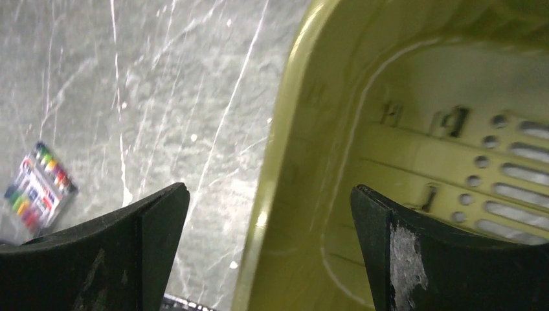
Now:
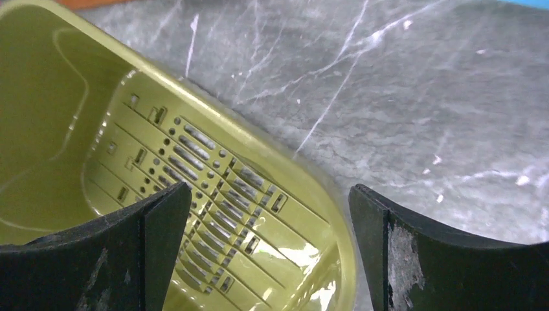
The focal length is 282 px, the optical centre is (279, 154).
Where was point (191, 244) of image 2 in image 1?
hidden
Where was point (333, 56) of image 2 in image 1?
out of view
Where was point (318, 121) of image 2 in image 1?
[253, 40]
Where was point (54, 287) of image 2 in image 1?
on the gripper
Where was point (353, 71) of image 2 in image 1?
out of view
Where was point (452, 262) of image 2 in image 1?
on the gripper
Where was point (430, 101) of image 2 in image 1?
out of view
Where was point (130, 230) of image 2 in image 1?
on the gripper
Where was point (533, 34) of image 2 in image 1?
out of view
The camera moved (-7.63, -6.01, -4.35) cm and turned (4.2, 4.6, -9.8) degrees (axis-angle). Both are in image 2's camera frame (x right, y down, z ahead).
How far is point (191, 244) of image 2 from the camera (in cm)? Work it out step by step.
Same point in image 1: hidden, so can't triangulate
Depth ≈ 36.5 cm
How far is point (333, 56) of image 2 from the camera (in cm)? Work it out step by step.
Same point in image 1: out of view, so can't triangulate
Depth ≈ 32.3 cm
